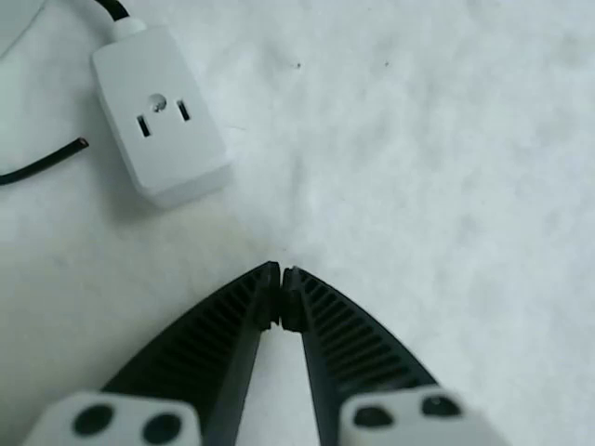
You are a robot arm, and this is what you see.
Please give distance of pixel (64, 141) from the white rectangular outlet block at pixel (163, 115). Reply in plain English.
=> Around 43 millimeters.
The white rectangular outlet block at pixel (163, 115) and the white table at pixel (446, 140): which of them is farther from the lens? Reply in plain English.
=> The white table is further.
What distance is pixel (355, 20) from the camera at? Reply in plain English.
=> 151 millimeters, roughly.
Camera-wise, pixel (92, 400) or pixel (64, 141), which is closer? Reply in plain English.
=> Going with pixel (92, 400).
what is distance of pixel (545, 32) to the camera
Reply in plain English.
=> About 152 millimeters from the camera.
Is it more than 200 millimeters from the camera to pixel (143, 118)?
=> no
Tell me how far into the scene pixel (20, 174) sits, measured from the camera. Reply in plain English.
=> Its depth is about 140 millimeters.
